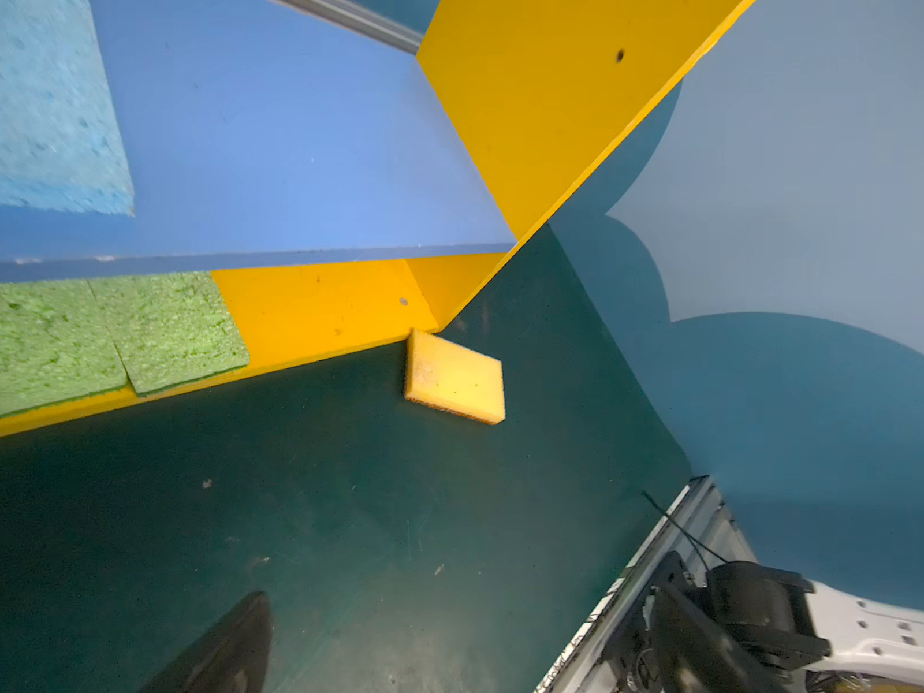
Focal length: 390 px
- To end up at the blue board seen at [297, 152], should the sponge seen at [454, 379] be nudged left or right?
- left
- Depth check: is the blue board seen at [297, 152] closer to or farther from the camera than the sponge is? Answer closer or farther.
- closer
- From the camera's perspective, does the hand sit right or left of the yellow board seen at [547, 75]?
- left
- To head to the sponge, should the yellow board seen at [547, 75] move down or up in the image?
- down
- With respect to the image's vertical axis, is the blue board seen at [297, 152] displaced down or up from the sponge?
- up
